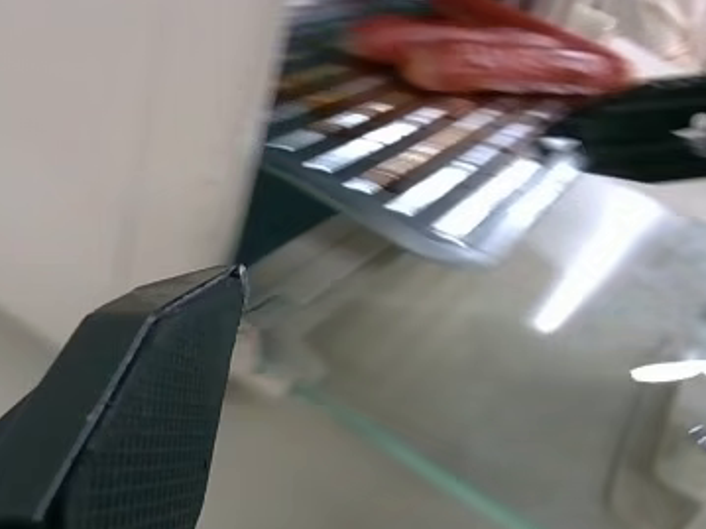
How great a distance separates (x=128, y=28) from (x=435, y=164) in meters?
0.106

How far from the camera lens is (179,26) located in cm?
15.6

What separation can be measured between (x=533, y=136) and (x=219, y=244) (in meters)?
0.133

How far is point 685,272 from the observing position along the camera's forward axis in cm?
39.9

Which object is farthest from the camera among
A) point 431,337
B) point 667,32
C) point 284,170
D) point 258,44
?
point 667,32

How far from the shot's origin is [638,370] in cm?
32.3

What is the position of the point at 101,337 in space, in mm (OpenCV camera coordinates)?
(-24, 7, 78)

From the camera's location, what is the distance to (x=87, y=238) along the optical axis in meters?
0.194

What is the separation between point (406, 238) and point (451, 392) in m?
0.108

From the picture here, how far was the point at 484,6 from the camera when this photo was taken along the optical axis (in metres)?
0.328

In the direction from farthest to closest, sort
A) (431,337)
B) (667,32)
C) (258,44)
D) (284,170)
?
1. (667,32)
2. (431,337)
3. (284,170)
4. (258,44)

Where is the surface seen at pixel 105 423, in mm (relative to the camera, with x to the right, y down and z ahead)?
(-20, 13, 68)

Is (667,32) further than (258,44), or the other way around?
(667,32)

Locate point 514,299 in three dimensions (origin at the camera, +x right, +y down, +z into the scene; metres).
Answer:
(0.073, 0.016, 0.344)

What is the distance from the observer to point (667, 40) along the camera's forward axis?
0.872 meters

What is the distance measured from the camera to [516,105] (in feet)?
0.935

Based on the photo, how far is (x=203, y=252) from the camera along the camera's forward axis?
17.9 cm

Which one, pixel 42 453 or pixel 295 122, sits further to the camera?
pixel 295 122

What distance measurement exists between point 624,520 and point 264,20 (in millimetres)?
204

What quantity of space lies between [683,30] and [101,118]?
87.0cm

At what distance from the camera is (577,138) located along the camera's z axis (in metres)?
0.268

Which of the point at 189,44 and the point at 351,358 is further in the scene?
the point at 351,358

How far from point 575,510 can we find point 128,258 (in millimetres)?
166
